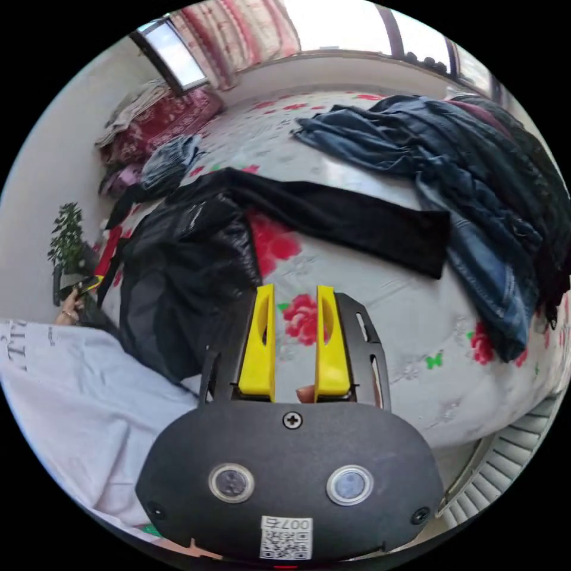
**Which is closer to the camera if you compare the spot at (358, 202) and the spot at (380, 424)?
A. the spot at (380, 424)
B. the spot at (358, 202)**
A

**So how far away from us is the spot at (328, 234) in this picture?
A. 0.13 metres
B. 0.56 metres
C. 0.27 metres**
C

**Is the spot at (219, 201) more in the foreground than the spot at (423, 302)?
A. No
B. Yes**
A

**How far does the spot at (415, 300) lie from the point of view of this shot?
A. 0.21 metres
B. 0.07 metres
C. 0.12 metres**
A

**The spot at (374, 228) — depth?
A. 0.17 metres
B. 0.25 metres**
B

**Give me the direct distance from the spot at (374, 228) to the spot at (423, 302).
A. 0.08 metres
B. 0.27 metres
C. 0.04 metres
D. 0.14 metres**
D

